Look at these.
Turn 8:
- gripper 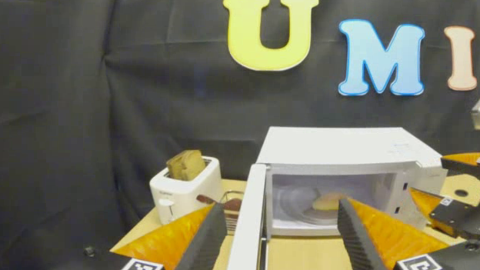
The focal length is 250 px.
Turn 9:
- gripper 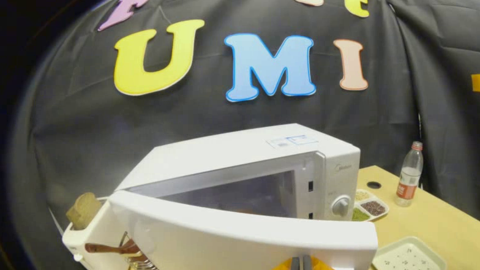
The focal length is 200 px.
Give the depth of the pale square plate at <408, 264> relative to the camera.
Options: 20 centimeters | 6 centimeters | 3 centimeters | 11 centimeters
20 centimeters
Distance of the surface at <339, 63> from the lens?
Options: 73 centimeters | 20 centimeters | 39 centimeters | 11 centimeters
73 centimeters
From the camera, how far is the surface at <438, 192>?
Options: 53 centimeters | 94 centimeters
53 centimeters
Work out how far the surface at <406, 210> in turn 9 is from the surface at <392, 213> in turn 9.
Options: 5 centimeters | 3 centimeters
5 centimeters
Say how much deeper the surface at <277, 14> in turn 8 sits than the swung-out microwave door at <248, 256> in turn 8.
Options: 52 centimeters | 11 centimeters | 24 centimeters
52 centimeters
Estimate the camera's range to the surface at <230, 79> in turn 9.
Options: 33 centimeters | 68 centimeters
68 centimeters
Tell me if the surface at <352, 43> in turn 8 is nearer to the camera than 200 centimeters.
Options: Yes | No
Yes
